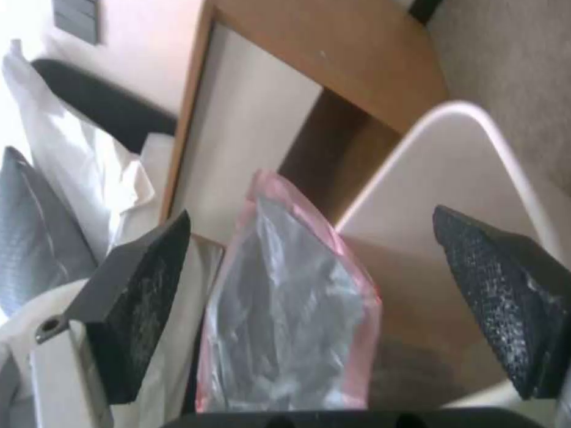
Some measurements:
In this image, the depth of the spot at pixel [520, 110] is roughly 431 mm.
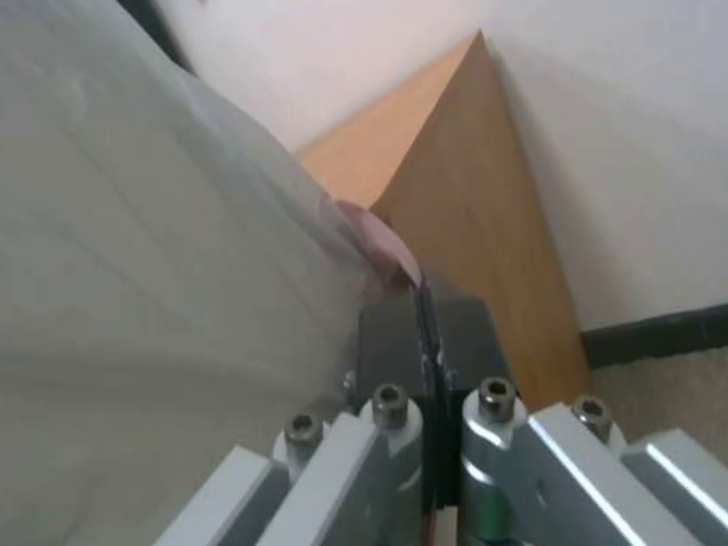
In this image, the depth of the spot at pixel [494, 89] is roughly 515 mm.
